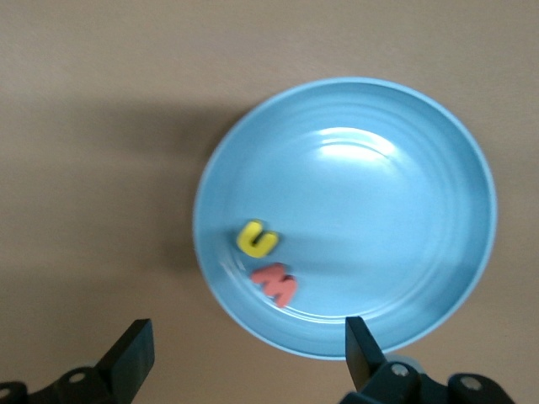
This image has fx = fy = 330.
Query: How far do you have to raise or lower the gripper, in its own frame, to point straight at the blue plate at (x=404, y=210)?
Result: up: 1.8 inches
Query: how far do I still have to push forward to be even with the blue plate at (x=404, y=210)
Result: about 2.7 inches
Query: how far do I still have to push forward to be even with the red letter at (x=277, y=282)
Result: about 3.0 inches
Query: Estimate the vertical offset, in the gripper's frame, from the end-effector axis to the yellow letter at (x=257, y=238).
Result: up: 1.0 inches
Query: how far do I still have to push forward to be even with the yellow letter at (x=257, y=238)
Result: about 2.9 inches
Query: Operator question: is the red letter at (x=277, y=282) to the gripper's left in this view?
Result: nope
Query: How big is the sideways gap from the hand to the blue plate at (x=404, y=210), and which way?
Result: right: 4.1 inches
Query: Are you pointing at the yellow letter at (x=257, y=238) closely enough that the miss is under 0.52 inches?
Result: nope
